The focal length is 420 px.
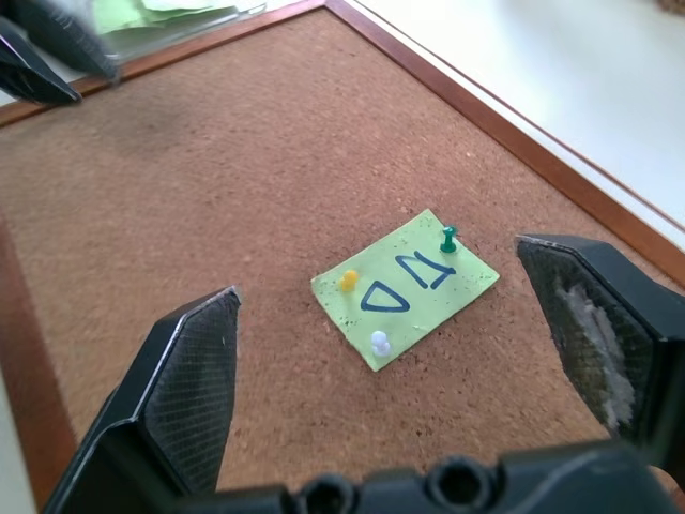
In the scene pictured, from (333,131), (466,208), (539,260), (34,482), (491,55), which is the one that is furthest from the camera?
(491,55)

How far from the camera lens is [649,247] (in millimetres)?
221

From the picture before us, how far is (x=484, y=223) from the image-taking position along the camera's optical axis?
0.749 feet

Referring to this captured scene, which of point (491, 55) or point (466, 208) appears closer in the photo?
point (466, 208)

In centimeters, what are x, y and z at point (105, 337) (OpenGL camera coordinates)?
(-10.5, -3.6, -18.9)

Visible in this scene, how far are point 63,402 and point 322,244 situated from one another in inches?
5.25

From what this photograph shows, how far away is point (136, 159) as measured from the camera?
24.7 centimetres

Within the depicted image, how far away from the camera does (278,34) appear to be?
319 millimetres

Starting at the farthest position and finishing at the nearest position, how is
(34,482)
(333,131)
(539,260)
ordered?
(333,131)
(34,482)
(539,260)

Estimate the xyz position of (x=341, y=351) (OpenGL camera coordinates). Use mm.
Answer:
(2, -42, -188)

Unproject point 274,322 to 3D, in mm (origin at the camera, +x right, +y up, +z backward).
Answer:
(-29, -30, -195)

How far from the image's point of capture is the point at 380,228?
224 millimetres

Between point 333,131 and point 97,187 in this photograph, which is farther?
point 333,131

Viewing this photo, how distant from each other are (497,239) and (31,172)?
0.864 feet

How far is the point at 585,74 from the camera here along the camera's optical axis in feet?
1.020

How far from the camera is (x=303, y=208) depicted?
9.08 inches

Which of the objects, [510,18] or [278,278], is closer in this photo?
[278,278]

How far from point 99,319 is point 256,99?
0.168 metres

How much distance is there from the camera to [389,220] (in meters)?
0.227

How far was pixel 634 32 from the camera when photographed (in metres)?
0.343

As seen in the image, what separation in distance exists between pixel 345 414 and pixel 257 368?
0.042 m

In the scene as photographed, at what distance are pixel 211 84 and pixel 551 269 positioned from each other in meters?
0.269
